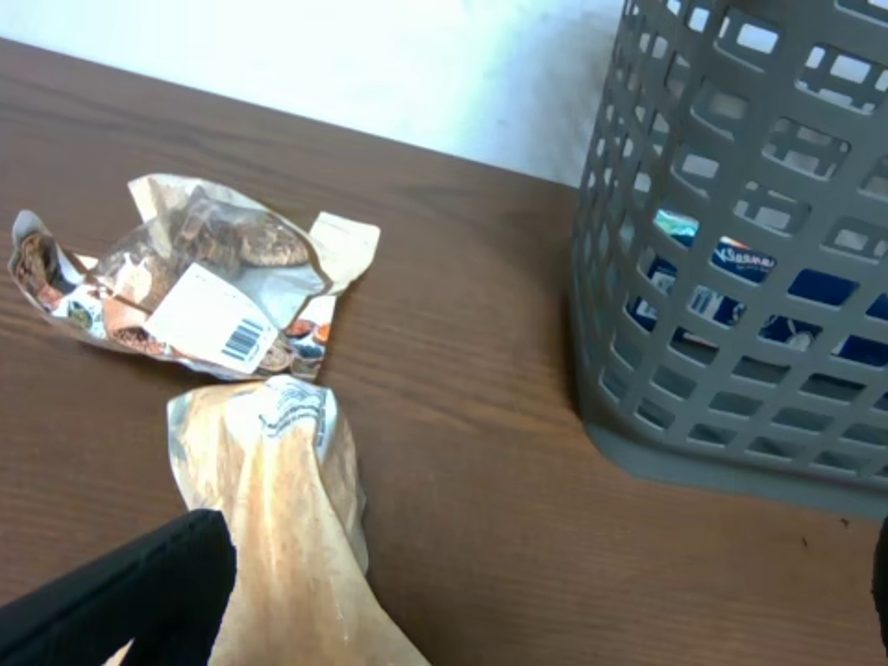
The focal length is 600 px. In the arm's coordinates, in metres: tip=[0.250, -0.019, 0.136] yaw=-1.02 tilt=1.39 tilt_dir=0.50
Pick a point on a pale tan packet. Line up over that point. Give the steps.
Pale tan packet: pixel (263, 446)
Going straight down, the gripper lands: below the picture
Gap right in the picture ≈ -0.066 m
Gap up in the picture ≈ 0.092 m
Picture right, in the arm's axes = (cos(yaw), sin(yaw)) = (cos(-1.02), sin(-1.02)) = (0.523, -0.852)
Picture up, in the arm's axes = (-sin(yaw), cos(yaw)) = (0.852, 0.523)
Move = gap right × picture right + gap up × picture up = -0.066 × (0.523, -0.852) + 0.092 × (0.852, 0.523) = (0.044, 0.104) m
Target = tip + move = (0.250, -0.019) + (0.044, 0.104) = (0.294, 0.085) m
Distance to move = √(0.044² + 0.104²) = 0.113 m
Lined up to begin with (within 0.02 m)? 0.113 ≥ 0.02, so no
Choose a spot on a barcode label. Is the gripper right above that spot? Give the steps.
Barcode label: pixel (206, 320)
Going straight down, the gripper lands: below the picture
Gap right in the picture ≈ -0.115 m
Gap up in the picture ≈ 0.166 m
Picture right, in the arm's axes = (cos(yaw), sin(yaw)) = (cos(-1.02), sin(-1.02)) = (0.523, -0.852)
Picture up, in the arm's axes = (-sin(yaw), cos(yaw)) = (0.852, 0.523)
Move = gap right × picture right + gap up × picture up = -0.115 × (0.523, -0.852) + 0.166 × (0.852, 0.523) = (0.081, 0.185) m
Target = tip + move = (0.250, -0.019) + (0.081, 0.185) = (0.331, 0.166) m
Distance to move = √(0.081² + 0.185²) = 0.202 m
Lined up (within 0.02 m)? 0.202 ≥ 0.02, so no
